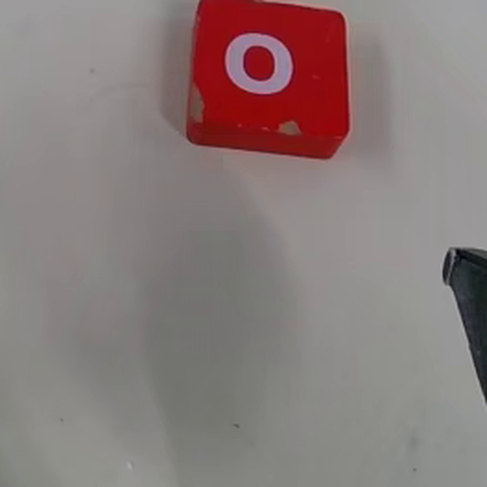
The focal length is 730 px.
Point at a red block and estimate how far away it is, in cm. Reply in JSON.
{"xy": [270, 87], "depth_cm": 14.8}
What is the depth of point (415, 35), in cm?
17.2
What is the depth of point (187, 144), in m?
0.157
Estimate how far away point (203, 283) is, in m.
0.148
